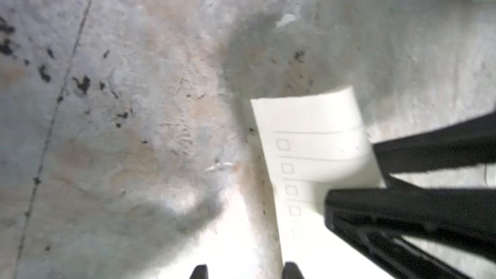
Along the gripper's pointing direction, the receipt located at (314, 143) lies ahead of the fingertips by two centimetres.
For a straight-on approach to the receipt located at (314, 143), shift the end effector three centimetres right and four centimetres up.
